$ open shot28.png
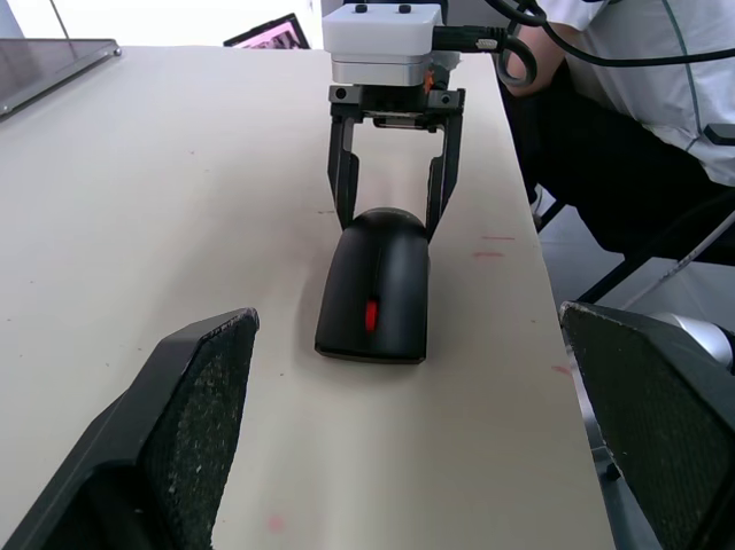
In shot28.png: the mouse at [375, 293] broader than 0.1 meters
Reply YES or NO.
NO.
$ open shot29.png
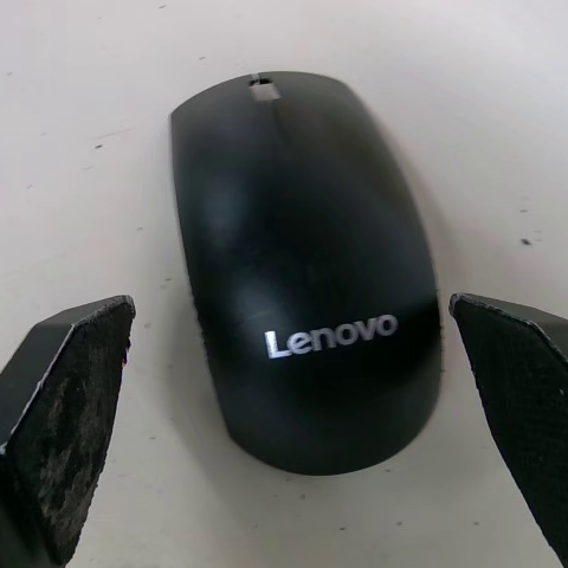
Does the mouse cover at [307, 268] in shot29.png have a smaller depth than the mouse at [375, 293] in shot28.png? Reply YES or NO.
YES.
